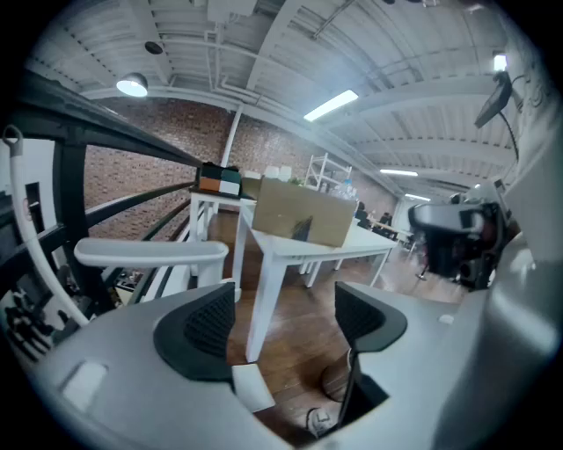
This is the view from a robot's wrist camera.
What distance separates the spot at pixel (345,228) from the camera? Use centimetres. 32.4 centimetres.
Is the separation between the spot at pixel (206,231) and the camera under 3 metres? Yes.
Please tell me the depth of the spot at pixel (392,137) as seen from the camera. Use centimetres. 219.9 centimetres.
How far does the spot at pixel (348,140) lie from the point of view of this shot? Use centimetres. 304.7 centimetres.
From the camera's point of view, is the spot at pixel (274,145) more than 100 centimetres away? Yes.
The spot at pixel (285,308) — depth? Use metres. 0.967 metres.
